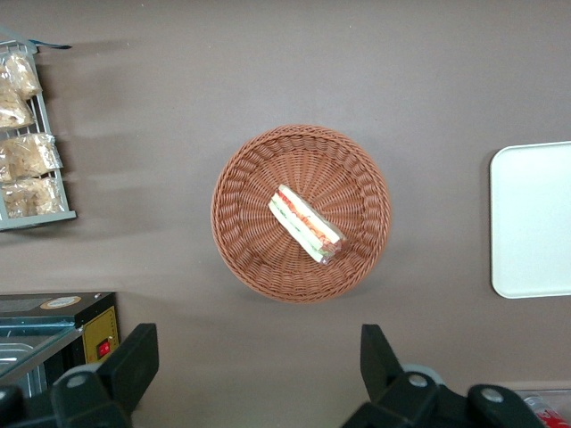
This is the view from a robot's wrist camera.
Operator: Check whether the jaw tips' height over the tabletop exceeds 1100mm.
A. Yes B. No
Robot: B.
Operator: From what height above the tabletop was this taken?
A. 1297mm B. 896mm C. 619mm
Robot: C.
